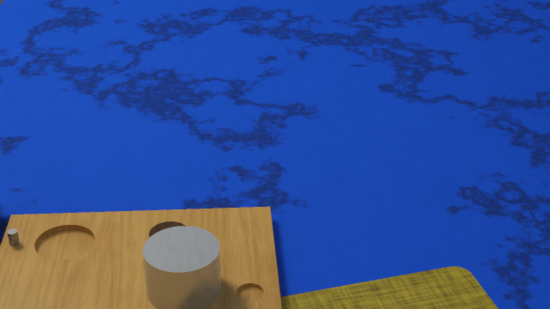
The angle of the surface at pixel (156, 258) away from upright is 90°.
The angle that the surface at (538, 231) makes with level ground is 0°.
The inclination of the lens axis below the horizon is 31°.
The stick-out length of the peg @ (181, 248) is 3.4 centimetres.
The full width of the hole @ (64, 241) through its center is 4.2 centimetres.
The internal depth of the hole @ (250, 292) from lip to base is 0.3 centimetres.
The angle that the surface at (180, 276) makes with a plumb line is 2°.
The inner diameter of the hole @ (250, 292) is 1.8 centimetres.
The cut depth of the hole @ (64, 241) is 0.5 centimetres.
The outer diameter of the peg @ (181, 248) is 4.9 centimetres.
